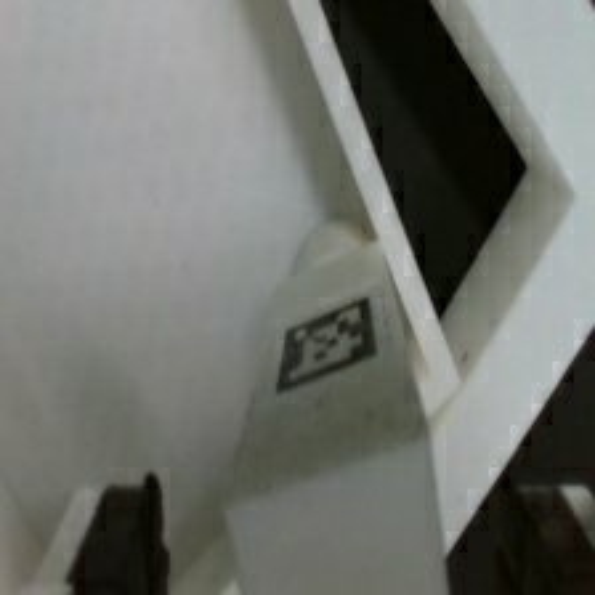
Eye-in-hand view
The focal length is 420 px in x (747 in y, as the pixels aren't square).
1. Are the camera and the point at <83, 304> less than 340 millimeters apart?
Yep
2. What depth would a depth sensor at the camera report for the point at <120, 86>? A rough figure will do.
It's 139 millimeters away.
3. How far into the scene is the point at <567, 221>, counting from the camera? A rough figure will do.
The point at <567, 221> sits about 113 millimeters away.
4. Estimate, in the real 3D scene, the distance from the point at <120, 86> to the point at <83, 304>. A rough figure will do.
It's about 47 millimeters.
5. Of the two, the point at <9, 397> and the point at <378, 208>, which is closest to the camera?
The point at <378, 208> sits closer.
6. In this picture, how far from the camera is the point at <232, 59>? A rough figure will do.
About 135 millimeters.
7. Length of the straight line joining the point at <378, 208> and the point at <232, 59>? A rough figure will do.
approx 54 millimeters
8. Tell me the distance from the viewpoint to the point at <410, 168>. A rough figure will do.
138 millimeters.
